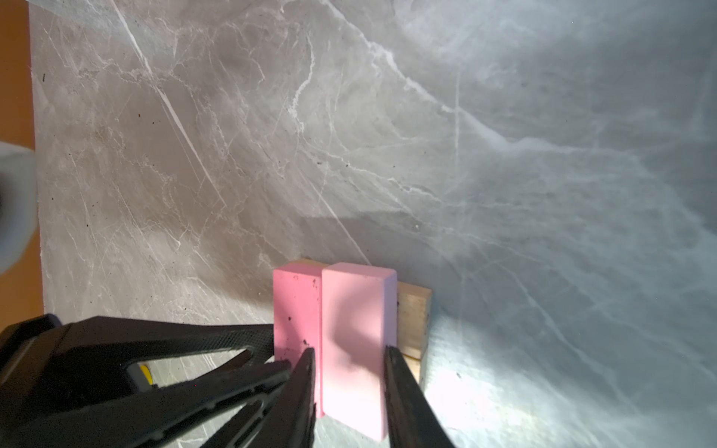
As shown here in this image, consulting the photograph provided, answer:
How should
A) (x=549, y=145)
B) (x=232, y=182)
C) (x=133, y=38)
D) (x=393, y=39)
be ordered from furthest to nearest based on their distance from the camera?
(x=133, y=38) > (x=232, y=182) > (x=393, y=39) > (x=549, y=145)

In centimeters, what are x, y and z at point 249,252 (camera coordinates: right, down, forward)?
(-6.9, 2.3, 17.4)

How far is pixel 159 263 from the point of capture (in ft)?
0.77

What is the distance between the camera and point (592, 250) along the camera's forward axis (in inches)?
3.47

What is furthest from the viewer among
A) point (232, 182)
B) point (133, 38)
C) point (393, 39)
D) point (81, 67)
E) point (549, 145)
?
point (81, 67)

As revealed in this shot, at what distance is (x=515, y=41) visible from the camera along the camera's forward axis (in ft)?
0.32

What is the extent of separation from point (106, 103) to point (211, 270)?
0.786ft

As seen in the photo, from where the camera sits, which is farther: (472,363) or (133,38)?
(133,38)

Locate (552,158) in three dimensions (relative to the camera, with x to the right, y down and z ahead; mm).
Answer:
(75, -20, 93)

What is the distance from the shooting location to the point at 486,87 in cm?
10.2

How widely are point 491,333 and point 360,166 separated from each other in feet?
0.30

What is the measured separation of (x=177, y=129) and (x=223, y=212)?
0.09m

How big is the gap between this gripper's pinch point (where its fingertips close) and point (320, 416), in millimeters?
39

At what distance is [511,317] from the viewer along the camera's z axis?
0.10 meters

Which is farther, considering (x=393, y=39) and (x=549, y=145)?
(x=393, y=39)

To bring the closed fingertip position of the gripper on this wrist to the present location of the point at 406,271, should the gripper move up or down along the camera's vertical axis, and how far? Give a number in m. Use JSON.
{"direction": "up", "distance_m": 0.026}

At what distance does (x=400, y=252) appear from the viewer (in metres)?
0.12

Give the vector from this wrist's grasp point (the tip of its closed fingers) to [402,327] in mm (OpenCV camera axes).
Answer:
(23, -7, 12)

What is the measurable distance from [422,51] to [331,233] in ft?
0.31

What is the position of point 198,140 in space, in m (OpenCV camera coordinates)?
(-0.119, -0.057, 0.198)

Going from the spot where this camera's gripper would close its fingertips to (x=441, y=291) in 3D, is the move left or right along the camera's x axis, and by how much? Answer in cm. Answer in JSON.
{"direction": "right", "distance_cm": 4.2}

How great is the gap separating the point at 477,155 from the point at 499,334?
0.228 ft

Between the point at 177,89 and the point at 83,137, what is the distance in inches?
8.47

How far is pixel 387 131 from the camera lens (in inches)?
4.83

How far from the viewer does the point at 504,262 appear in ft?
0.33

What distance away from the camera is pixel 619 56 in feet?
0.27
